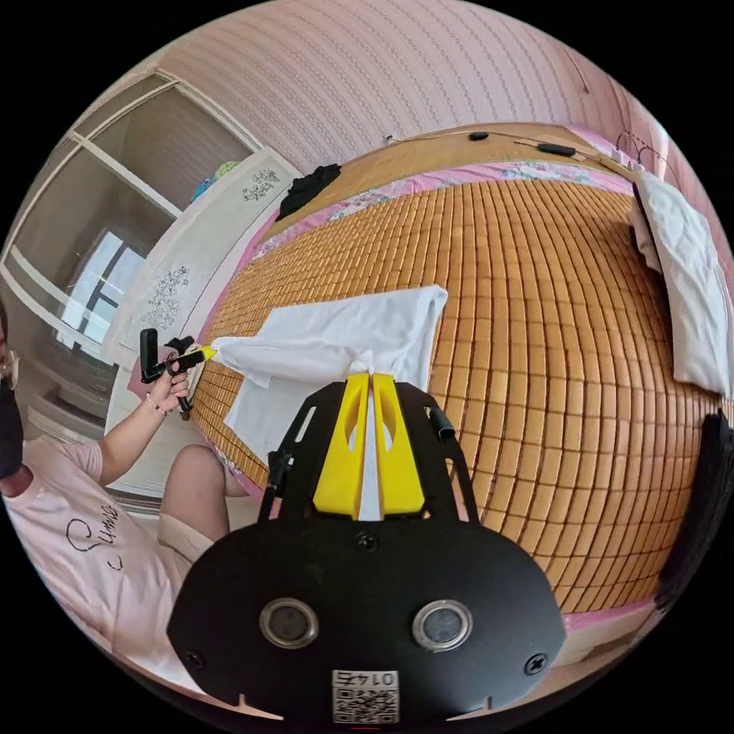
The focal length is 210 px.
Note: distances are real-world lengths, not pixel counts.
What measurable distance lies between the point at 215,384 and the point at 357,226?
689mm

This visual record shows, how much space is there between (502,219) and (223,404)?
83.8 cm

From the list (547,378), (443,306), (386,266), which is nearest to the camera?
(547,378)

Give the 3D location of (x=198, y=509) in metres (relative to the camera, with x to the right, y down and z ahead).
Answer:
(-0.441, 0.353, 0.382)

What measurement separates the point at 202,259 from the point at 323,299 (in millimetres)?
1152

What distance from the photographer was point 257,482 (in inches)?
14.28

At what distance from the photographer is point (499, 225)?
12.43 inches

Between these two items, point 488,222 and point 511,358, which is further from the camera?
point 488,222

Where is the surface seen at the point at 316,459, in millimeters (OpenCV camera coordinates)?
(-18, 30, 70)

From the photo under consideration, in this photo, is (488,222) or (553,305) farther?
(488,222)

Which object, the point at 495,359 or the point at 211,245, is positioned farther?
the point at 211,245

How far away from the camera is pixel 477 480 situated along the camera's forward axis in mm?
203

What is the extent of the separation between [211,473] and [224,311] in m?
0.77

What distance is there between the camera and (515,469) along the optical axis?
0.612 ft

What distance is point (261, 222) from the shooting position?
1203 mm

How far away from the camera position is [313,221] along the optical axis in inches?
30.99

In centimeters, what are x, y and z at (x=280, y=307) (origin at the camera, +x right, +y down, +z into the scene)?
(-23.9, -18.0, 54.3)

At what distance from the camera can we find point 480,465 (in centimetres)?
20.8

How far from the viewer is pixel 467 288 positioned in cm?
30.2

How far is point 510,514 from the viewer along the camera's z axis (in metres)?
0.17

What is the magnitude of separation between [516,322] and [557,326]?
0.196 feet

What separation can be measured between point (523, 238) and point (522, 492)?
40.5 centimetres

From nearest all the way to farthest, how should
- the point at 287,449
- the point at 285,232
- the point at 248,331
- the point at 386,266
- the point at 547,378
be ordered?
the point at 287,449, the point at 547,378, the point at 386,266, the point at 248,331, the point at 285,232
